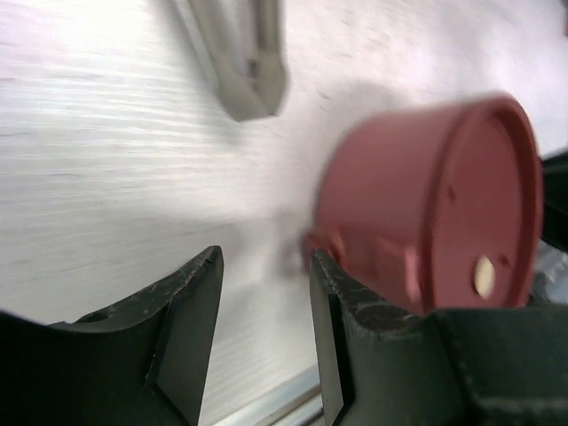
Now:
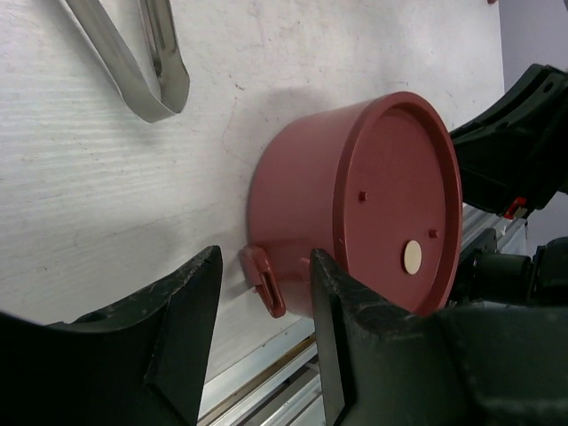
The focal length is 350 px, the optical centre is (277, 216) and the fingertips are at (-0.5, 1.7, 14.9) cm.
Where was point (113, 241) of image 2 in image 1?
[186, 241]
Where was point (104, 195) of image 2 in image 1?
[184, 192]
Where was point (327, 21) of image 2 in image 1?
[414, 38]
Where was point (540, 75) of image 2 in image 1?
out of view
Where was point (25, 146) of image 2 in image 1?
[118, 132]
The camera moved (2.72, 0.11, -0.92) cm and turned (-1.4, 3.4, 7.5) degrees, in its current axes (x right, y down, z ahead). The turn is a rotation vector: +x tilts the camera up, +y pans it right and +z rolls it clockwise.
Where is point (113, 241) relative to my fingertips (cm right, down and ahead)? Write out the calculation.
Match in image 1: (186, 241)
Lens distortion: small
Without the rotation = (186, 241) rotated by (1.4, -3.4, -7.5) degrees = (167, 246)
Shift in x = 167 − 113 = 54 px
Pixels from centre = 167 − 277 = -110 px
Depth = (focal length × move right − pixels from centre × move ahead) ÷ shift = (350 × 2.72 − (-110) × (-0.92)) ÷ 54 = (952 − 101.2) ÷ 54 = 850.8 ÷ 54 = 15.8 cm
Right of the camera = (x − centre x) × depth ÷ focal length = (113 − 277) × 15.8 ÷ 350 = -7.4 cm
Down from the camera = (y − centre y) × depth ÷ focal length = (241 − 216) × 15.8 ÷ 350 = 1.1 cm
Offset = (right, down, depth) − fingertips = (-7.4, 1.1, 15.8) − (-0.5, 1.7, 14.9) = (-6.9, -0.6, 0.9) cm
Between the fingers? no
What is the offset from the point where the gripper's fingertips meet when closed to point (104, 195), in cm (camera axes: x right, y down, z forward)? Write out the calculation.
Match in image 1: (184, 192)
Lens distortion: small
Without the rotation = (184, 192) rotated by (1.4, -3.4, -7.5) degrees = (158, 197)
Shift in x = 158 − 104 = 54 px
Pixels from centre = 158 − 277 = -119 px
Depth = (focal length × move right − pixels from centre × move ahead) ÷ shift = (350 × 2.72 − (-119) × (-0.92)) ÷ 54 = (952 − 109.48) ÷ 54 = 842.52 ÷ 54 = 15.6 cm
Right of the camera = (x − centre x) × depth ÷ focal length = (104 − 277) × 15.6 ÷ 350 = -7.7 cm
Down from the camera = (y − centre y) × depth ÷ focal length = (195 − 216) × 15.6 ÷ 350 = -0.9 cm
Offset = (right, down, depth) − fingertips = (-7.7, -0.9, 15.6) − (-0.5, 1.7, 14.9) = (-7.2, -2.6, 0.7) cm
Between the fingers? no
